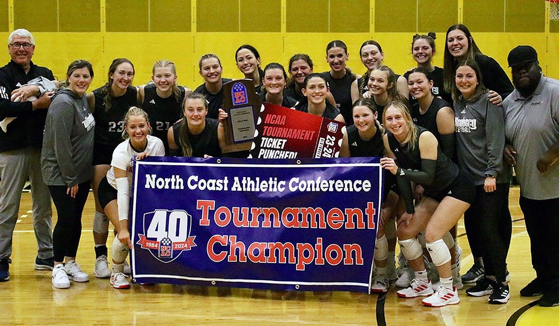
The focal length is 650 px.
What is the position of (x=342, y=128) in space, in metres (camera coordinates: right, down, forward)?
(0.48, -0.26, 5.05)

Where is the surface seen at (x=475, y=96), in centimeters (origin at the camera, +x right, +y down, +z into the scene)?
(146, -49, 488)

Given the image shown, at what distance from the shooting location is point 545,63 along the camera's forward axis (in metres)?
12.7

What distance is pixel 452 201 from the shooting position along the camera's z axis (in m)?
4.79

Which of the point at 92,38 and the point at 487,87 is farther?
the point at 92,38

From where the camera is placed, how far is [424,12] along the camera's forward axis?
12.6 metres

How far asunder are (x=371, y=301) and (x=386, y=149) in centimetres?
114

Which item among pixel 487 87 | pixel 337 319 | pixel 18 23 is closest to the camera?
pixel 337 319

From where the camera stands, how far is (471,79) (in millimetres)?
4828

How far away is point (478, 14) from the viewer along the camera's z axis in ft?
41.1

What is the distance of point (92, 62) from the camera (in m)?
12.4

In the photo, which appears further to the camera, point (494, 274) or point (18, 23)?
point (18, 23)

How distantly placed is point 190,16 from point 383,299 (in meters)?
8.87

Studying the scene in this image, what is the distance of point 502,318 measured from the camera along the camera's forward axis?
445cm

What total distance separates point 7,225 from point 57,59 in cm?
748

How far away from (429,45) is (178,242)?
103 inches

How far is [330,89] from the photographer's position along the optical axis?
232 inches

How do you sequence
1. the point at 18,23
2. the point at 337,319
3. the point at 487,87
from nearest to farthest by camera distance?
the point at 337,319 < the point at 487,87 < the point at 18,23

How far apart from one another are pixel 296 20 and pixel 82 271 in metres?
8.11

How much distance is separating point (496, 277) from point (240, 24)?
8.80 metres

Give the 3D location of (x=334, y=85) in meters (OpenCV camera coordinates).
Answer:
(0.50, -0.71, 5.97)

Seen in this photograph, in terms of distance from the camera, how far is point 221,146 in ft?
17.3

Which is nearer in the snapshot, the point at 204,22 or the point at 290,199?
the point at 290,199
